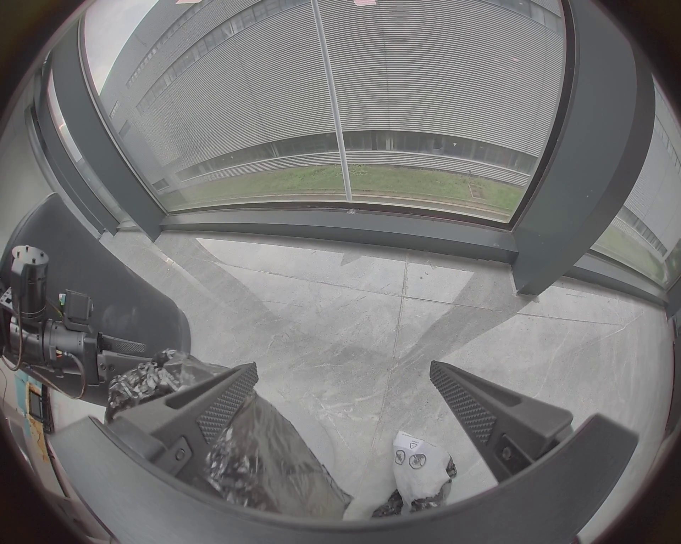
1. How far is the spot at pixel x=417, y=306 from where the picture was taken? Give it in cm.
About 33.1 cm
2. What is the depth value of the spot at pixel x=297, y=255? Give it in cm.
About 45.1 cm
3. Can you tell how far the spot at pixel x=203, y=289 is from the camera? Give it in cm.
About 44.5 cm
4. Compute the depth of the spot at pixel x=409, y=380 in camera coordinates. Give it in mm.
About 264 mm
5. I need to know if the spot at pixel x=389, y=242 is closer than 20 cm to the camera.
Nope
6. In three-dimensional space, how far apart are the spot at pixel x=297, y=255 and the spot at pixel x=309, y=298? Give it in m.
About 0.127 m
